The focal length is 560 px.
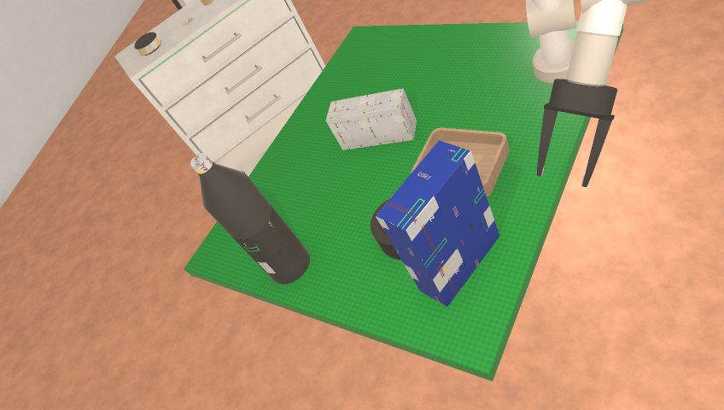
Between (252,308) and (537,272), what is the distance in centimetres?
97.3

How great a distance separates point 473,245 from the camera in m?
0.896

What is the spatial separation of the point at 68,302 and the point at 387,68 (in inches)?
70.94

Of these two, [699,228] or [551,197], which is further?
[699,228]

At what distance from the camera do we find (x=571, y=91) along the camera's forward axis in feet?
2.651

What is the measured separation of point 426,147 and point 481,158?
10.9cm

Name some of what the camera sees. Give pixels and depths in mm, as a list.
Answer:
- bottle (251, 220): 930 mm
- box (372, 120): 1150 mm

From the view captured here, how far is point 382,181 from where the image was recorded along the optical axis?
113.6 cm

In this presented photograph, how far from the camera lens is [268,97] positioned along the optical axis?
207.2cm

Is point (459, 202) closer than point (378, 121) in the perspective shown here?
Yes

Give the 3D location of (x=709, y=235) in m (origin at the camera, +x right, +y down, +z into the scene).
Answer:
(0.947, 0.082, 1.516)

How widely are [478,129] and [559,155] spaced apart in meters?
0.180

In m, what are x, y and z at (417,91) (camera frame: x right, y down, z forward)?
(0.127, -0.258, 1.269)

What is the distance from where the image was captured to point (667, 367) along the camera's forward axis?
135.6cm

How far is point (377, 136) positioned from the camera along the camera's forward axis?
118.6 centimetres

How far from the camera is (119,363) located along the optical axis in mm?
2039

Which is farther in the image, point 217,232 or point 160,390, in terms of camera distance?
point 160,390

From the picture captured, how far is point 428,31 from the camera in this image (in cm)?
140.0
